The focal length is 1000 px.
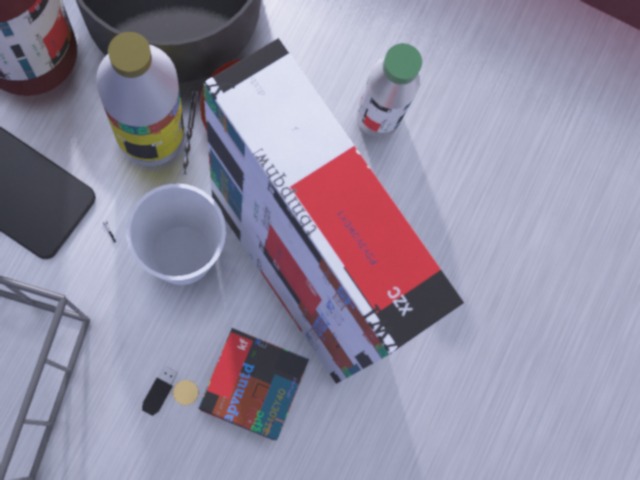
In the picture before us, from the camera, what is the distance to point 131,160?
0.89m

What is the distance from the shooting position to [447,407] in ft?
2.85

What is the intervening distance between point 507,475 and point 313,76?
0.40m

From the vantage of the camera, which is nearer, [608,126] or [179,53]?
[179,53]

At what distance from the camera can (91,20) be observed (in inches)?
32.54

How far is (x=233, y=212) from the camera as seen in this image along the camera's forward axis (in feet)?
2.66

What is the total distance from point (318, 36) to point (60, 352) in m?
0.37

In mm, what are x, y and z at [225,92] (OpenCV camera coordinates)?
(-57, -88, 597)

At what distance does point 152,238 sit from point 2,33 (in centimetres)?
20.8

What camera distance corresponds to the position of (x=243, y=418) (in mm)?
777

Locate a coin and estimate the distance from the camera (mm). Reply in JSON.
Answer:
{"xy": [185, 392], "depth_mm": 851}

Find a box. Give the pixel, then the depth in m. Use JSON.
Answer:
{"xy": [317, 216], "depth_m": 0.587}

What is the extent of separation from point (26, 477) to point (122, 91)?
0.32 m

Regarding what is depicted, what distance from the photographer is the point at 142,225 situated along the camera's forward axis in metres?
0.81

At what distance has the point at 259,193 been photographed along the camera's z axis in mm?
648

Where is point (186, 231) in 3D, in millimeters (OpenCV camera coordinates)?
(-117, -7, 876)

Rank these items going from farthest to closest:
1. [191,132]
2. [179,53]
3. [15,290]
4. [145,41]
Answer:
1. [191,132]
2. [179,53]
3. [15,290]
4. [145,41]

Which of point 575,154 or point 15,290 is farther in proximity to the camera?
point 575,154

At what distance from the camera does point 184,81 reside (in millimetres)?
905
